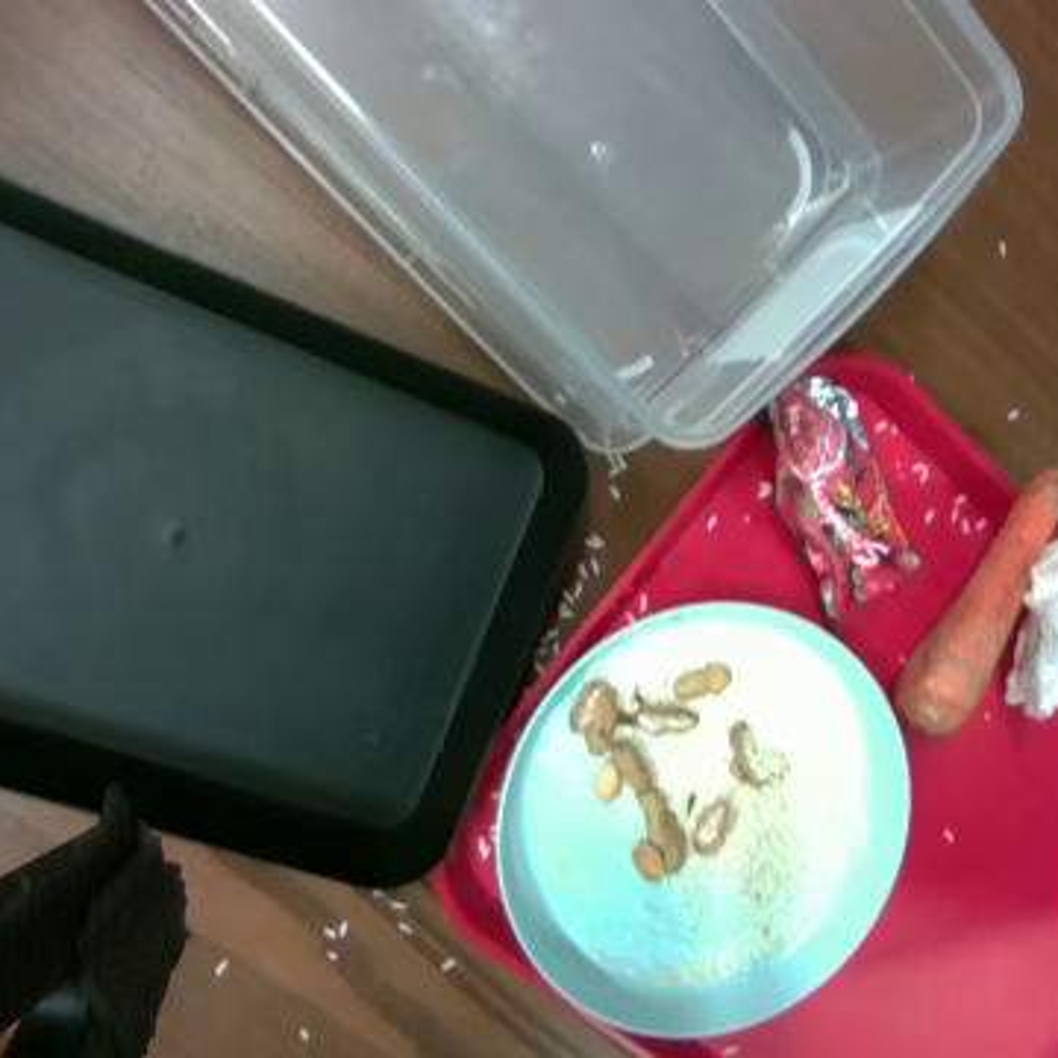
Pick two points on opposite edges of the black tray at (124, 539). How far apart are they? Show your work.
Real span ≈ 19.4 cm
Opposite edges: (6, 785), (210, 275)
Apparent span = √((210 - 6)² + (785 - 275)²) = 549 px
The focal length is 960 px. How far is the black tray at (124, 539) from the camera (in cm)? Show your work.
Depth = focal length · real span / apparent span = 960 · 19.4 / 549 = 33.9 cm
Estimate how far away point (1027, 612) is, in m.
0.438
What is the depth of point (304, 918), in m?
0.377
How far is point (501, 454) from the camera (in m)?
0.385
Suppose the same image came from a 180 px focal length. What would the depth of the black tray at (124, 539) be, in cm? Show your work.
Depth = focal length · real span / apparent span = 180 · 19.4 / 549 = 6.4 cm
